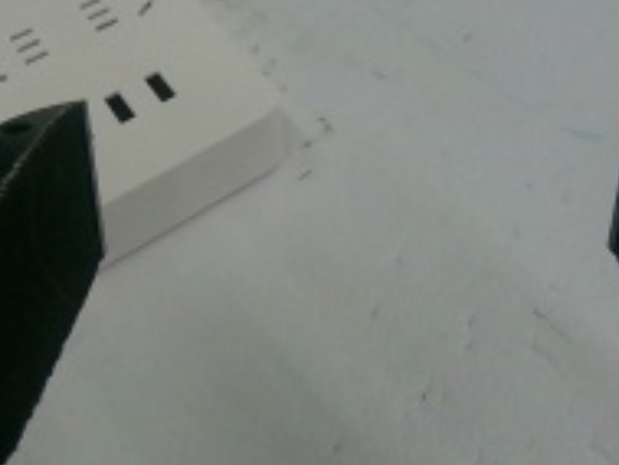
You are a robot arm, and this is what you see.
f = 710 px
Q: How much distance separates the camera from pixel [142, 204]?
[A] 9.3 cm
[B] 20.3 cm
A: [B]
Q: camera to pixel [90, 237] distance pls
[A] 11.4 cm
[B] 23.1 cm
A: [A]
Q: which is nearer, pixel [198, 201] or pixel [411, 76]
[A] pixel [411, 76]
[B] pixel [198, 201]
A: [B]
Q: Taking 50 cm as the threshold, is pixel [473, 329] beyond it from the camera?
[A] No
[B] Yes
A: [A]
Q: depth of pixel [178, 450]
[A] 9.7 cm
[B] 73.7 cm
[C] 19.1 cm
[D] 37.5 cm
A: [C]
